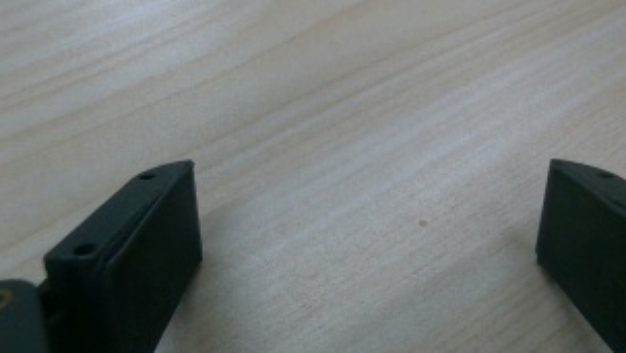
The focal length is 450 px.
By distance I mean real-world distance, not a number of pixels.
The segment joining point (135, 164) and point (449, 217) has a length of 8.2 cm.
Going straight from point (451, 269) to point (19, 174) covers 11.2 cm.
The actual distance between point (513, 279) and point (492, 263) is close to 0.6 cm.
